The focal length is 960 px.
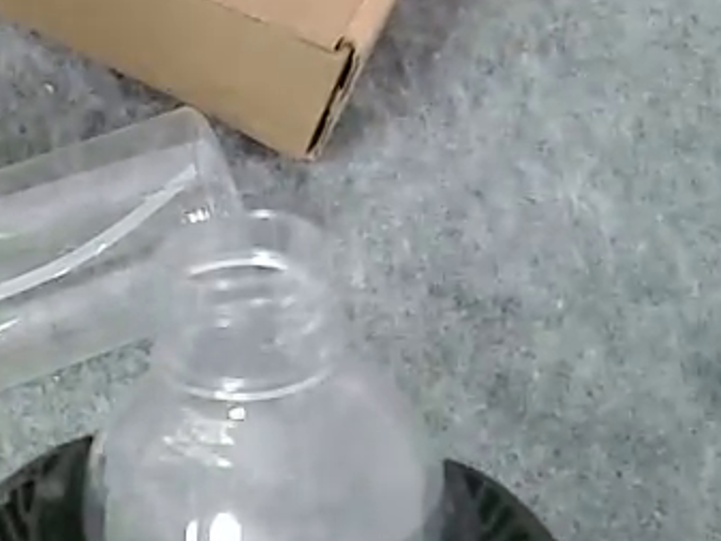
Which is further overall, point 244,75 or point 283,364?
point 244,75

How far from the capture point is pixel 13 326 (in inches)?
8.20

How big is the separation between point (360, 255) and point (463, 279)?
26mm

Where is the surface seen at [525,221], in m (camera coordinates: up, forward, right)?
(0.012, 0.248, 0.041)

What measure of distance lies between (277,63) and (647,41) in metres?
0.126

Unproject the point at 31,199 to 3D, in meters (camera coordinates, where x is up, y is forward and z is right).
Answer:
(0.016, 0.215, -0.075)

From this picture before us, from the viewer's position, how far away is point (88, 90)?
9.06 inches

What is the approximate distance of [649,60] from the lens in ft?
0.887

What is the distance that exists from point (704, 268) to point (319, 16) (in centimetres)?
11.7

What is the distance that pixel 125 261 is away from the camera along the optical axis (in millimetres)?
215

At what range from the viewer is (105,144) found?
227mm

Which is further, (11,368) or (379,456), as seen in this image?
(11,368)

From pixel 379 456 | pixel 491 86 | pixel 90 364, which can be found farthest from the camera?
pixel 491 86

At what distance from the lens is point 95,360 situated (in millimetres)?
213

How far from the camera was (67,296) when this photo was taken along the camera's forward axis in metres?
0.211

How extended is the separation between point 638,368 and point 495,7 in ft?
0.331

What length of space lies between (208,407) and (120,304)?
9.9cm

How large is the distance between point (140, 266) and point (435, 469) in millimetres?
110

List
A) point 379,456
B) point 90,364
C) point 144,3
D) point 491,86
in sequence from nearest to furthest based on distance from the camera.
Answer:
point 379,456 → point 144,3 → point 90,364 → point 491,86

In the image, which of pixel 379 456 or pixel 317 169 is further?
pixel 317 169

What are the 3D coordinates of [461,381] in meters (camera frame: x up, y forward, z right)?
(-0.027, 0.232, 0.024)

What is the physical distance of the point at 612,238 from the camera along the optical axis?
25.3cm

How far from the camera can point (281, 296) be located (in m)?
0.131
